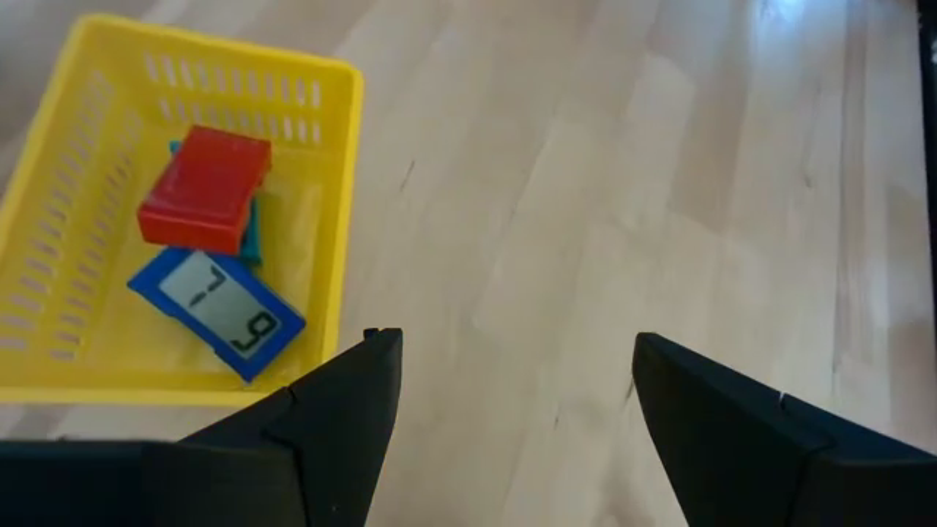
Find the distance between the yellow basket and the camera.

About 227 mm.

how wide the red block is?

It measures about 34 mm.

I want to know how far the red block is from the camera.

Roughly 189 mm.

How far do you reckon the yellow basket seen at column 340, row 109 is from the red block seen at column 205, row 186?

It comes to 73 mm.

